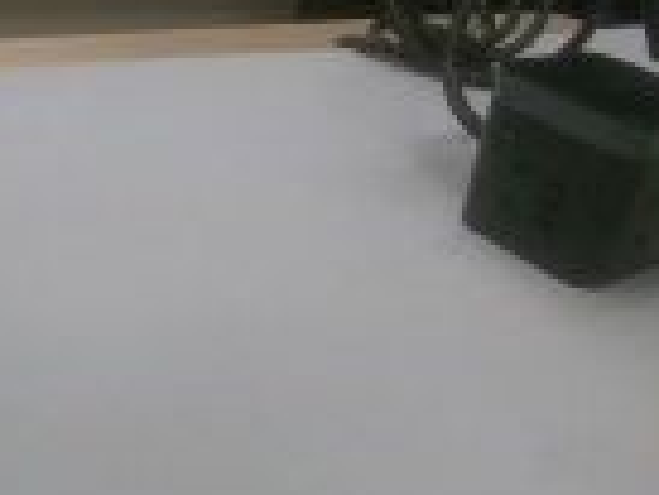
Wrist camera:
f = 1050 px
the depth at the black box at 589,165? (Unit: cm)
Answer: Around 33 cm.
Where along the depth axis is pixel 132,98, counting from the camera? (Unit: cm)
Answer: Roughly 42 cm from the viewpoint.
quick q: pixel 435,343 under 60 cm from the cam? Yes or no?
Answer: yes
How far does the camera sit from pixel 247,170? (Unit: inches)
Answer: Roughly 15 in.
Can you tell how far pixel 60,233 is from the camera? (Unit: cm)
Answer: I'd estimate 31 cm.
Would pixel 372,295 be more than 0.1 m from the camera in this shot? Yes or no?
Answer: yes
